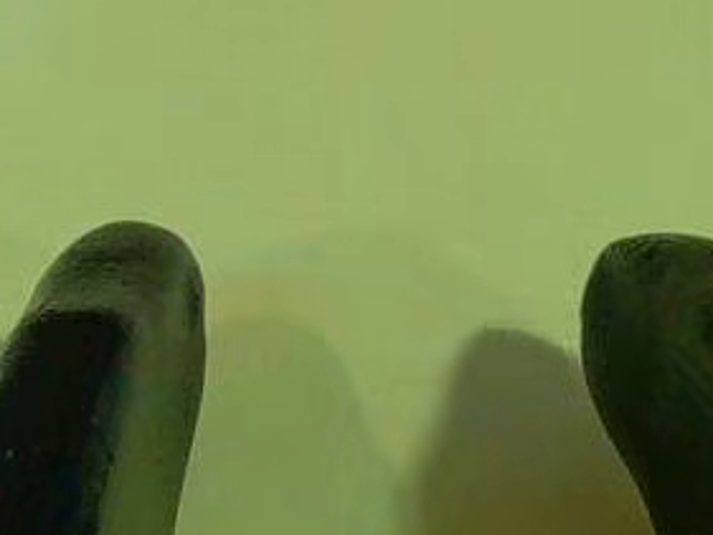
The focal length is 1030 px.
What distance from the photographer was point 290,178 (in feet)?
0.43

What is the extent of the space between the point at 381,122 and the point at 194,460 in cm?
5.4

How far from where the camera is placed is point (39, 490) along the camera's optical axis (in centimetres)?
6.3

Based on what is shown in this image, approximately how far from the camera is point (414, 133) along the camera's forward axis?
13.5 cm

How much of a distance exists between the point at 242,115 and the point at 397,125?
0.02 meters

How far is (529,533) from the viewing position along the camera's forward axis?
0.10 metres

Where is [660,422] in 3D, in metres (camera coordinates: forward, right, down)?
(0.084, 0.025, 0.012)

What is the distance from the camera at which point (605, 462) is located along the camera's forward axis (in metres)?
0.10

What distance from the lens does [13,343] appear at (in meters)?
0.08

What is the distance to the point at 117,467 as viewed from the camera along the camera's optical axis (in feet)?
0.22

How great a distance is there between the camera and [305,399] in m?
0.11

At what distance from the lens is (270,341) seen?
0.12 m

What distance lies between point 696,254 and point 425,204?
0.04m

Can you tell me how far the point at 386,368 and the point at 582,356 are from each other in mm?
21

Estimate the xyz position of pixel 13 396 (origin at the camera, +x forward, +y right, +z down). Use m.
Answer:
(0.069, -0.023, 0.009)

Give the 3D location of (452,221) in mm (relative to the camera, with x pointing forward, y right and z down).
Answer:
(126, 12, -6)

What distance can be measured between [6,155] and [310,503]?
65 millimetres

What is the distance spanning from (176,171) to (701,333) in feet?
0.25
